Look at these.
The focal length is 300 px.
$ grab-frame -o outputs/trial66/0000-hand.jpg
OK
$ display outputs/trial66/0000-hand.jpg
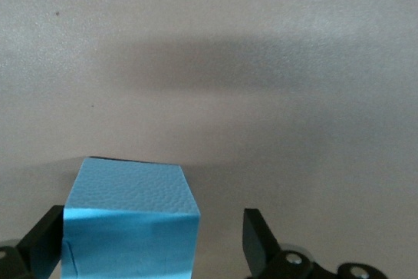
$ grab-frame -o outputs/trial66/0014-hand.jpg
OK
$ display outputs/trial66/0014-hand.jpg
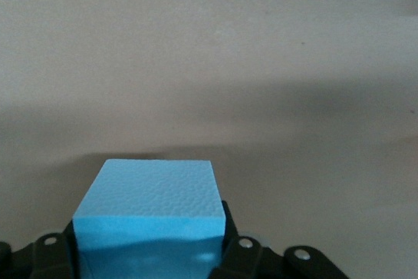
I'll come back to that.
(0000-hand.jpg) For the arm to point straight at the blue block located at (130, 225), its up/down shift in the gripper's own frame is 1.7 centimeters up.
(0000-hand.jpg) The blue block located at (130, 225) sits 12.8 centimeters from the camera.
